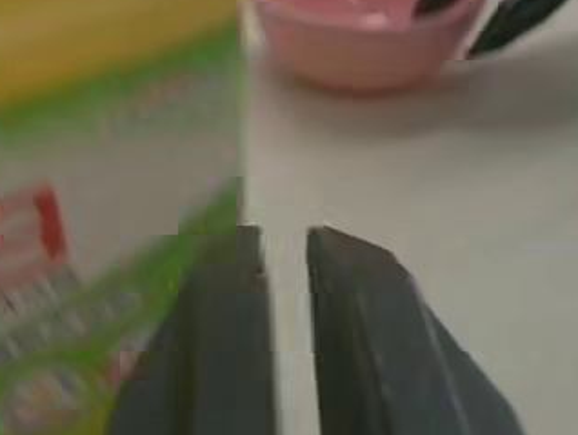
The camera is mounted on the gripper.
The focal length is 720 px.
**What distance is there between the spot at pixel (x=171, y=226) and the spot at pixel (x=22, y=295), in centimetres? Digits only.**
3.3

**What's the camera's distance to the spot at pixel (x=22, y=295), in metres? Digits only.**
0.137

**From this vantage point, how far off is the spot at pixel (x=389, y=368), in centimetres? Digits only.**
6.6

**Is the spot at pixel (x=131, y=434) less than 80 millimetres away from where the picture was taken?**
yes

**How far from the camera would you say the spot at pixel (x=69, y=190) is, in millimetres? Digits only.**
128

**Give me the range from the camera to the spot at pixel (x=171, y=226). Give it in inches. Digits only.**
5.8

